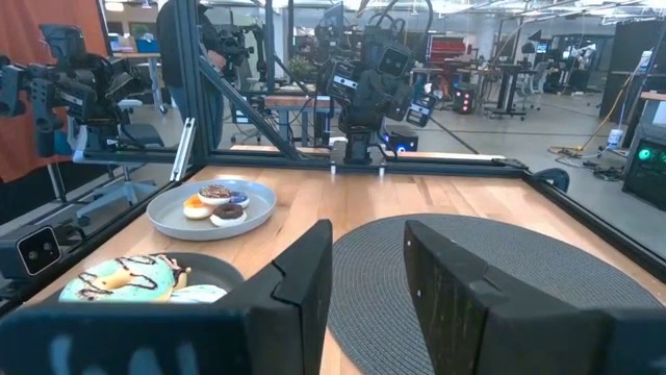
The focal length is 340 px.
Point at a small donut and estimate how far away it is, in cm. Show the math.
Pixel: (213, 193)
Opposite edges: (199, 195), (230, 195)
Size in pixels = 230 − 199 = 31 px
Real size ≈ 4.5 cm
Depth = focal length × real size / size in pixels = 340 × 4.5 / 31 = 49.4 cm
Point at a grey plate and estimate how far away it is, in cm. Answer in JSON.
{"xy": [181, 228], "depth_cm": 48.4}
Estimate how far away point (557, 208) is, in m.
0.590
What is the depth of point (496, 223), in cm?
52.9
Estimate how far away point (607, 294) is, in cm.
37.3
